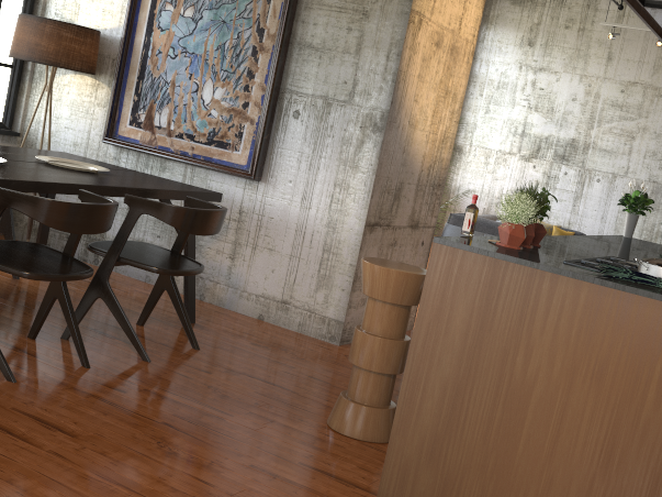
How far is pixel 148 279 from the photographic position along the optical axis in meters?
8.47

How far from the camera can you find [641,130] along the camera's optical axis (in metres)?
17.4

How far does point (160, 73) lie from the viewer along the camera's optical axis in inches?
327

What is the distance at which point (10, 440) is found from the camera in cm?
434

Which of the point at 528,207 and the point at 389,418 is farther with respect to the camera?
the point at 389,418

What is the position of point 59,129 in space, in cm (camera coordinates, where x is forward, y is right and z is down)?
(893, -252, -111)

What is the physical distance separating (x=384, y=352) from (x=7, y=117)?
527 centimetres

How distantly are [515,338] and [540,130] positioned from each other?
1446 cm

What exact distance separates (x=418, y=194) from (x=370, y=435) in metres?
3.31

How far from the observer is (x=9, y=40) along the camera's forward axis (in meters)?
8.86

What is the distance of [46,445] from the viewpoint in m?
4.36

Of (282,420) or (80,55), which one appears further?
(80,55)

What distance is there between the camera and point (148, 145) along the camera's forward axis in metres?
8.38

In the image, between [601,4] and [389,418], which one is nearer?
[389,418]

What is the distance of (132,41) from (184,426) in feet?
14.7

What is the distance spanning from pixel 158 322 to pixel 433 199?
2821 mm

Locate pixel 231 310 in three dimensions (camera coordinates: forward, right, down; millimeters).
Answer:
(8074, -830, 513)

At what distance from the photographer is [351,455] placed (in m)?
5.13

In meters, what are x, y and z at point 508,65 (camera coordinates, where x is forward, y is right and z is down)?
(18.42, 3.37, -3.47)

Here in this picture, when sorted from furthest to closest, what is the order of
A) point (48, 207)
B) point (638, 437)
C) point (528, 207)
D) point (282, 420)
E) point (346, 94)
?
point (346, 94) → point (282, 420) → point (48, 207) → point (528, 207) → point (638, 437)

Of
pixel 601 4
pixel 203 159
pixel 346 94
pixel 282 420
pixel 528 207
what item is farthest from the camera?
pixel 601 4

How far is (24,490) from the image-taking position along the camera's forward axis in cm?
386

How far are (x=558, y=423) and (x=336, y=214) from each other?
368cm
